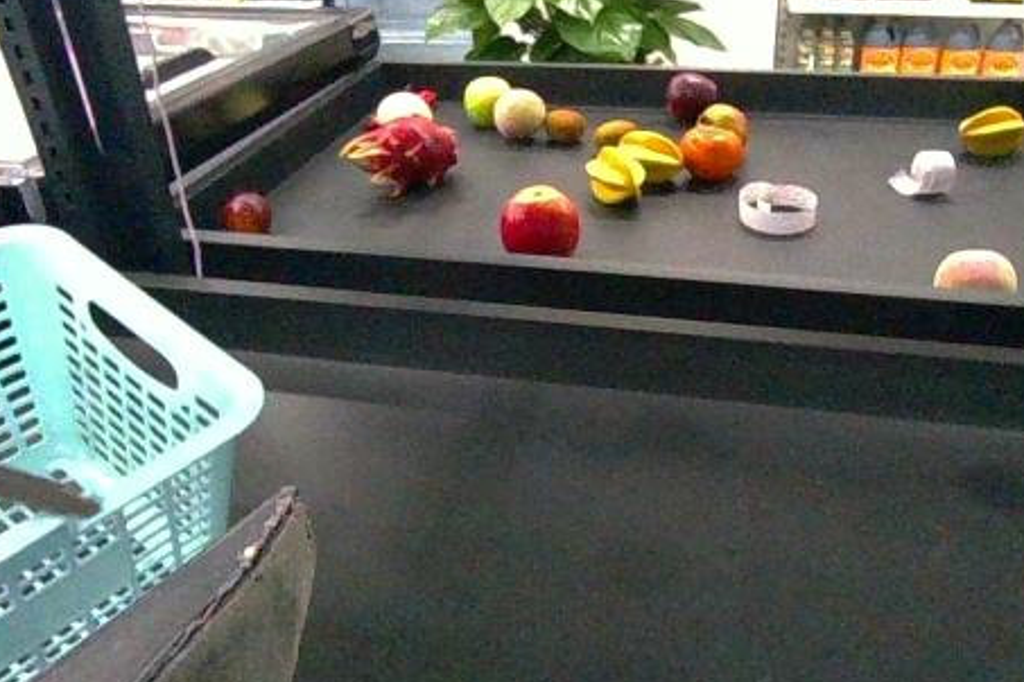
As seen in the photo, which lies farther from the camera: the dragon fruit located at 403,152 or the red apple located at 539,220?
The dragon fruit.

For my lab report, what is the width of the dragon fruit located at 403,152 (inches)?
3.9 inches.

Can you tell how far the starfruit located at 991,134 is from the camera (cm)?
132.0 centimetres.

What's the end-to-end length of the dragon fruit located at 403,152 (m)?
0.144 metres.

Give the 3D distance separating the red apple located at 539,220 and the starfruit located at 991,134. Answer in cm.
71.1 centimetres.

